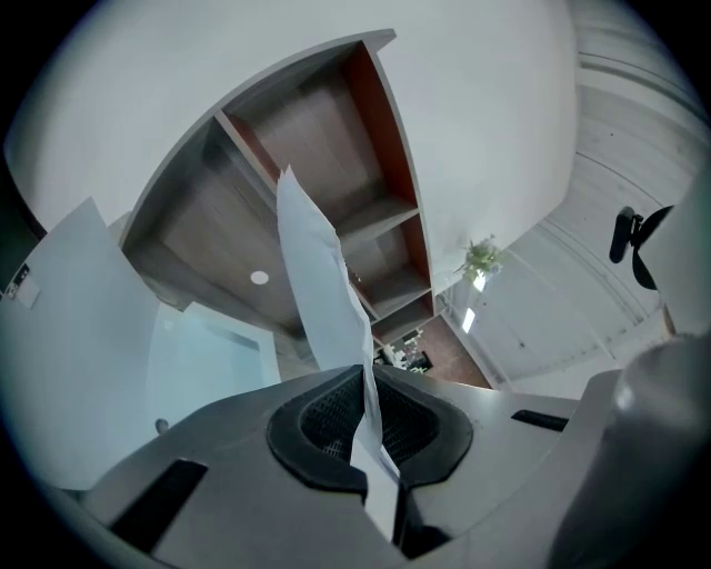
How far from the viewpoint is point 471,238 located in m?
0.66

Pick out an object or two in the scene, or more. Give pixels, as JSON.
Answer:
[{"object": "sheet", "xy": [321, 273]}]

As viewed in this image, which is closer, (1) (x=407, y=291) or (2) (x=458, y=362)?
(1) (x=407, y=291)

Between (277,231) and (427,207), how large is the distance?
0.44 m

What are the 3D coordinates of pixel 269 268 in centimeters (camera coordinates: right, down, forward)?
(-25.1, -4.7, 44.3)

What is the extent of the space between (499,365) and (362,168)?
208.35 inches

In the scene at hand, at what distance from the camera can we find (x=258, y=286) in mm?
467

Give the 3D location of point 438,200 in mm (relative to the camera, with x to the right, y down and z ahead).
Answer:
(253, -268, 473)

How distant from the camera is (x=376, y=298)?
61.6 cm

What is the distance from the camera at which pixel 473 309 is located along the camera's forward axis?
358.6cm

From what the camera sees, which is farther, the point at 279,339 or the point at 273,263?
the point at 279,339

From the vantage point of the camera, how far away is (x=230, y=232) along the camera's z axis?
336mm

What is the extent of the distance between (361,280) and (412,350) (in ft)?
8.73

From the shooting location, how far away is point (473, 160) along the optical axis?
40.2cm

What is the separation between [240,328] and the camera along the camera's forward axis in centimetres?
36.2

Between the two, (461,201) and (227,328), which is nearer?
(227,328)

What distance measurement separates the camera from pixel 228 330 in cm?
33.5

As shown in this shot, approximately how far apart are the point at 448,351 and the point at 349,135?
5810mm
